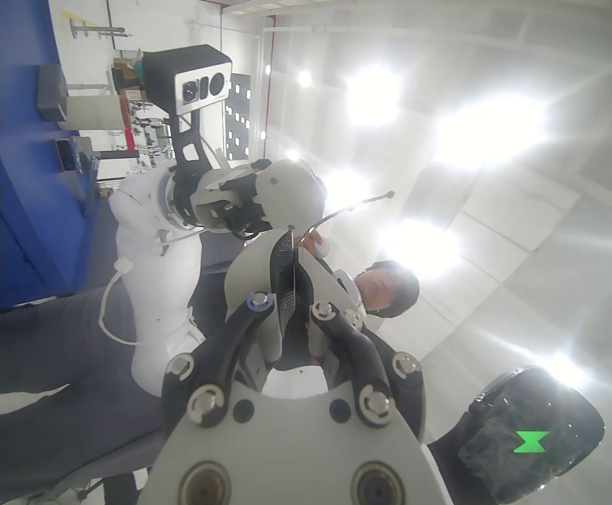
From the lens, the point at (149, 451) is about 0.45 meters away.
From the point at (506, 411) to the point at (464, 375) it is 5.49 meters.
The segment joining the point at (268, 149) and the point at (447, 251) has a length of 5.52 meters.
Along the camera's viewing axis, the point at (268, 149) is 6.89 meters out.
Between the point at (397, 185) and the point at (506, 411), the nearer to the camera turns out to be the point at (506, 411).
